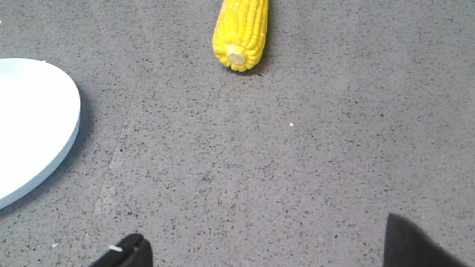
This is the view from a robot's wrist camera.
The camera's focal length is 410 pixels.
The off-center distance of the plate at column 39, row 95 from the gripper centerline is 22.2 centimetres left.
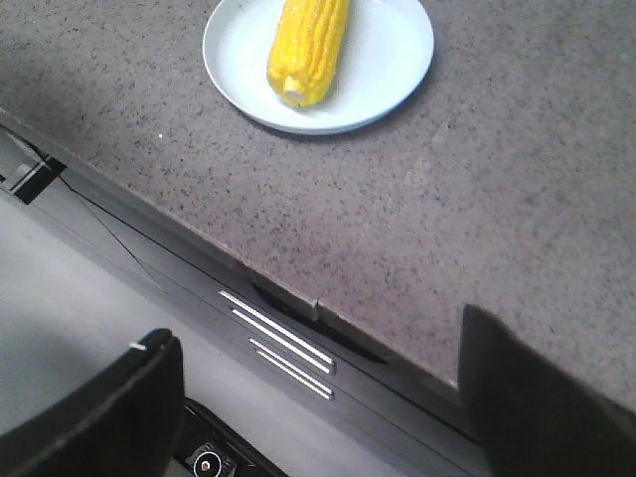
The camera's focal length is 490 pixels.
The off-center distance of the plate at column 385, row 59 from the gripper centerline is 5.2 centimetres right.
